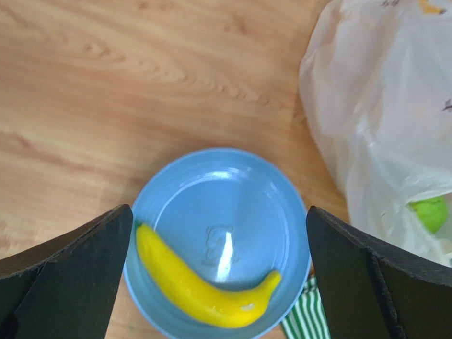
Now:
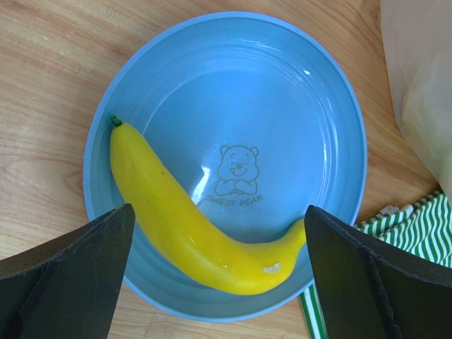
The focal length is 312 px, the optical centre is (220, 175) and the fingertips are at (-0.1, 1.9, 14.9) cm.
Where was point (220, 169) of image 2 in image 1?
[207, 243]
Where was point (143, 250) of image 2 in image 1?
[163, 303]
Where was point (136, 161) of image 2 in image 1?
[150, 246]
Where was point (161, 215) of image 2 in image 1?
[167, 277]
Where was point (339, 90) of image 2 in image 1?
[282, 183]
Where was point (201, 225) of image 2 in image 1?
[194, 281]
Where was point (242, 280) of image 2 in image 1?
[226, 316]
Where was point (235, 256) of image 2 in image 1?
[220, 300]
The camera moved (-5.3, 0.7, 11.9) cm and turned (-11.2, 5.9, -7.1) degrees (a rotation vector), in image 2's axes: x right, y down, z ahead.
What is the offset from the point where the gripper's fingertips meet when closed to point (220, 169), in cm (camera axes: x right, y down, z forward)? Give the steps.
Same point in image 1: (207, 243)
Lens distortion: small
With the camera's turn undone = (207, 243) rotated by (11.2, -5.9, 7.1) degrees = (171, 177)
Parallax in x = 171 - 220 = -49 px
Pixels from centre = 171 - 220 = -49 px
Depth = (focal length * move right - pixels from centre * move ahead) / parallax = (312 * (-5.3) - (-49) * 11.9) / (-49) = (-1653.6 - (-583.1)) / (-49) = -1070.5 / (-49) = 21.8 cm
Right of the camera = (x - centre x) * depth / focal length = (220 - 220) * 21.8 / 312 = 0.0 cm
Down from the camera = (y - centre y) * depth / focal length = (169 - 175) * 21.8 / 312 = -0.4 cm
Offset = (right, down, depth) - fingertips = (0.0, -0.4, 21.8) - (-0.1, 1.9, 14.9) = (0.1, -2.3, 6.9) cm
Is that point where the fingertips would close? no
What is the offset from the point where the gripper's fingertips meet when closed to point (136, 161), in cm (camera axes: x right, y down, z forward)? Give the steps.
Same point in image 1: (150, 246)
Lens distortion: small
With the camera's turn undone = (150, 246) rotated by (11.2, -5.9, 7.1) degrees = (113, 174)
Parallax in x = 113 - 136 = -23 px
Pixels from centre = 113 - 220 = -107 px
Depth = (focal length * move right - pixels from centre * move ahead) / parallax = (312 * (-5.3) - (-107) * 11.9) / (-23) = (-1653.6 - (-1273.3)) / (-23) = -380.3 / (-23) = 16.5 cm
Right of the camera = (x - centre x) * depth / focal length = (136 - 220) * 16.5 / 312 = -4.4 cm
Down from the camera = (y - centre y) * depth / focal length = (161 - 175) * 16.5 / 312 = -0.7 cm
Offset = (right, down, depth) - fingertips = (-4.4, -0.7, 16.5) - (-0.1, 1.9, 14.9) = (-4.3, -2.6, 1.6) cm
Is that point where the fingertips would close? no
